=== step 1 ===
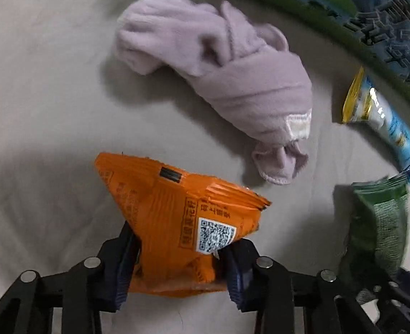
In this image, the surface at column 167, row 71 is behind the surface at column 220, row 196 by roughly 0.032 m.
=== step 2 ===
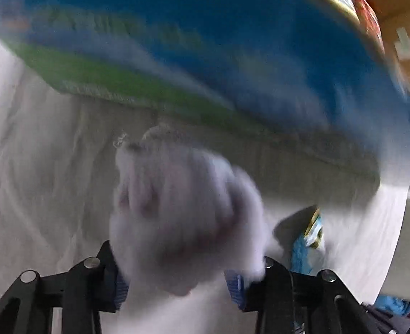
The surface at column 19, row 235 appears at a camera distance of 0.082 m.
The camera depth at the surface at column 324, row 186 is 0.148 m.
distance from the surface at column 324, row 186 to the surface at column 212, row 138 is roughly 0.095 m
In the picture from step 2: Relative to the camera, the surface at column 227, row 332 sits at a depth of 0.126 m.
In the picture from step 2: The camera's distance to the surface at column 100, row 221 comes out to 0.098 m.
